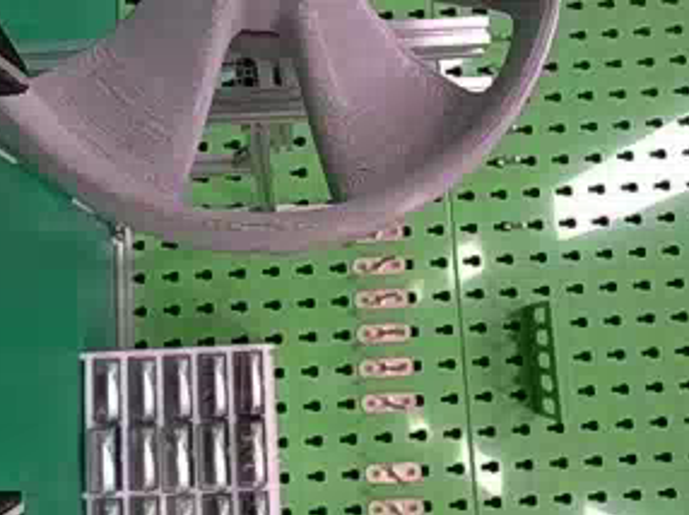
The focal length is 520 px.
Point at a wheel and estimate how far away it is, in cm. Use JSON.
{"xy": [104, 126], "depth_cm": 23.9}
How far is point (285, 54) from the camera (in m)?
0.290
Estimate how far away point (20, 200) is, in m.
0.500
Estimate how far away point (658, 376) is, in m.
0.749
